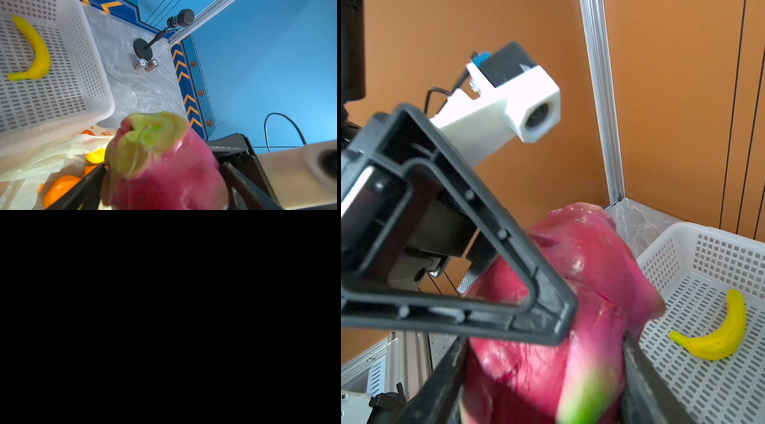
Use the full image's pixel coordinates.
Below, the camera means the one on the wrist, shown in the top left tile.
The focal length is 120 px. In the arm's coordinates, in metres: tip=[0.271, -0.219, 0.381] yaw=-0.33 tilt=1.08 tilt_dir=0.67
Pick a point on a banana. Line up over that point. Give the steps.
Banana: at (36, 51)
Spot straight below the gripper: (163, 171)
Offset right in the image ≈ -0.133 m
Offset up in the image ≈ 0.240 m
Image right, in the arm's axes = (cos(yaw), sin(yaw)) = (cos(-0.33), sin(-0.33)) = (0.946, -0.324)
Image up, in the arm's axes = (-sin(yaw), cos(yaw)) = (0.324, 0.946)
Move = offset right × image right + offset up × image up = -0.133 × (0.946, -0.324) + 0.240 × (0.324, 0.946) = (-0.048, 0.270) m
New position = tip + move = (0.271, -0.219) + (-0.048, 0.270) = (0.223, 0.051) m
Distance to move = √((-0.048)² + 0.270²) = 0.274 m
Lined up already (within 0.02 m)? 0.274 ≥ 0.02, so no
